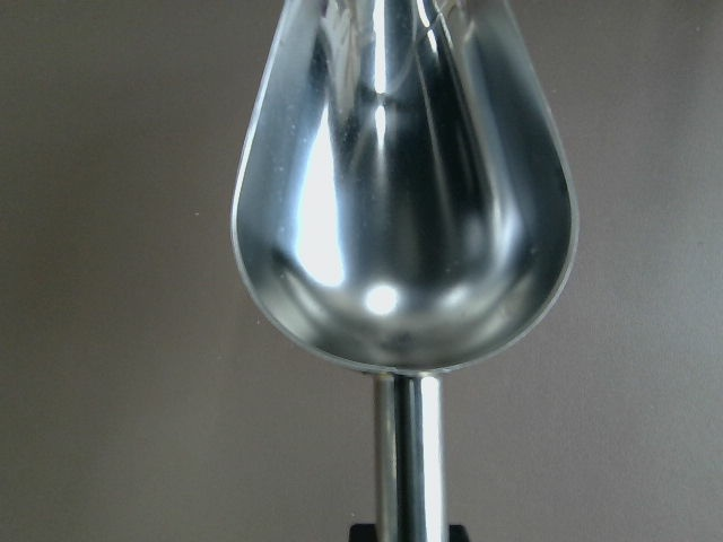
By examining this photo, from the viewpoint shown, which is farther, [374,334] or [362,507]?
[362,507]

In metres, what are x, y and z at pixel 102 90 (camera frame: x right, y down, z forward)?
(-0.133, -0.091, 0.266)

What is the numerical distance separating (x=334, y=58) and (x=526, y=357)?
0.537 feet

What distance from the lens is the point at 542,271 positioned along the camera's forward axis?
0.608 feet

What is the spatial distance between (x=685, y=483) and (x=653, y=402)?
40 millimetres

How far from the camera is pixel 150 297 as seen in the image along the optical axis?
0.254 metres

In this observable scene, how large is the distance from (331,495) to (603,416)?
0.134 meters

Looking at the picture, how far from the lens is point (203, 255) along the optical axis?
0.256 meters

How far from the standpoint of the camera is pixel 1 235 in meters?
0.258

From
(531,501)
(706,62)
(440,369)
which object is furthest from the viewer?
(706,62)

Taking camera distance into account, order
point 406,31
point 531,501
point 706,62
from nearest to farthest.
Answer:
1. point 406,31
2. point 531,501
3. point 706,62

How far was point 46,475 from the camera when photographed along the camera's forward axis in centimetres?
24.5

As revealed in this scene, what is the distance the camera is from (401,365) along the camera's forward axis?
0.143 meters

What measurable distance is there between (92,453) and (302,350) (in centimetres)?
11.0

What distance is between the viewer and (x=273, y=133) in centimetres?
15.0

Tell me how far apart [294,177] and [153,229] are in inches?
5.48

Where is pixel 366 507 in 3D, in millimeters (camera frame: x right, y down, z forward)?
(2, 111, 243)

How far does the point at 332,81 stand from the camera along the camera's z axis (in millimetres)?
162

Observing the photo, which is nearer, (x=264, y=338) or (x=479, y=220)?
(x=479, y=220)

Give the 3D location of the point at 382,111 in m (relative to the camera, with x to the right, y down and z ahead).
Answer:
(0.006, -0.049, 0.163)

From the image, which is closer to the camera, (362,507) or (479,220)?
(479,220)

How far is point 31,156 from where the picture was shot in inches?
10.33

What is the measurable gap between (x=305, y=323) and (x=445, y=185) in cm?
5.9
